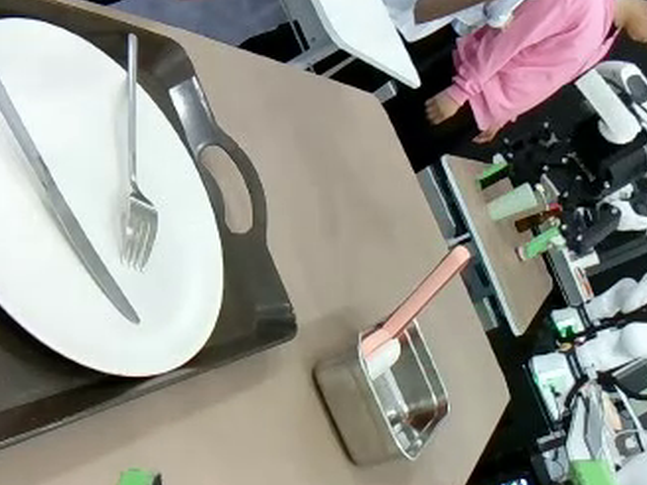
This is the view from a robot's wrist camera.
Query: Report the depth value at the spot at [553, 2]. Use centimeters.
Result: 187.6 cm or so.
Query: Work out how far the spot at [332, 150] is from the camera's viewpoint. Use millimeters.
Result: Roughly 940 mm.
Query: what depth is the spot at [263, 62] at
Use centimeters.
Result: Depth: 85.8 cm.
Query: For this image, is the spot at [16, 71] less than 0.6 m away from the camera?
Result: yes
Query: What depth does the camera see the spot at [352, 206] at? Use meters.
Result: The camera is 0.919 m from the spot at [352, 206].
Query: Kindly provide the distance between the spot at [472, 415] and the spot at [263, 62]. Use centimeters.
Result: Around 56.5 cm, point to point.
